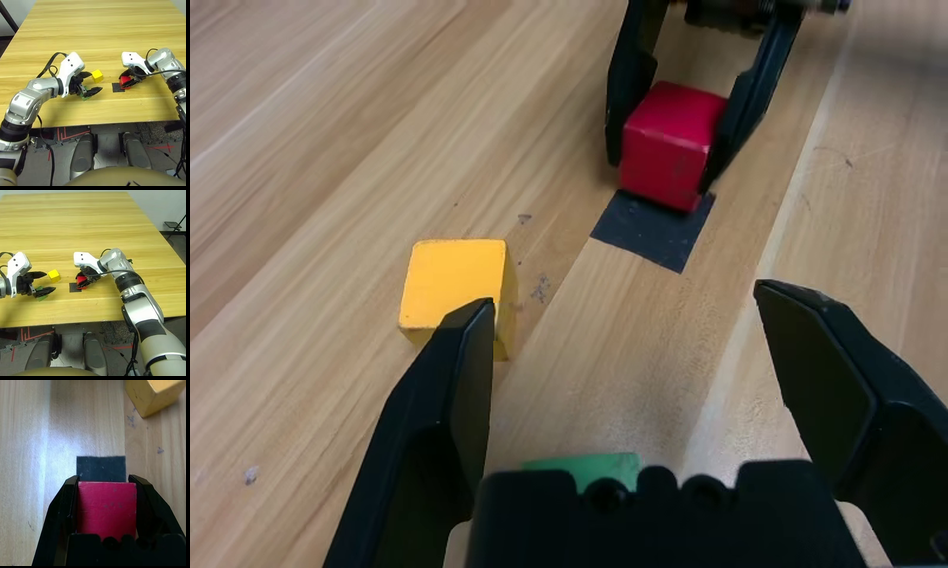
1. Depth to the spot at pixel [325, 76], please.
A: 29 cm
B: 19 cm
A
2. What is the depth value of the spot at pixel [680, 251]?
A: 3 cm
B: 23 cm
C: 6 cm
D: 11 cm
B
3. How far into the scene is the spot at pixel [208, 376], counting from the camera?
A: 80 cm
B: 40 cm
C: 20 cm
C
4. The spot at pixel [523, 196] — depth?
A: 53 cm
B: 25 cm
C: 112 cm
B
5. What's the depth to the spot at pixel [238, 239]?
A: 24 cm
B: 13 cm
A
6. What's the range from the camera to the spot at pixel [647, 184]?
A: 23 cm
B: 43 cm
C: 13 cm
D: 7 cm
A
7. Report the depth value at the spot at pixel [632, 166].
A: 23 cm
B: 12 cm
A
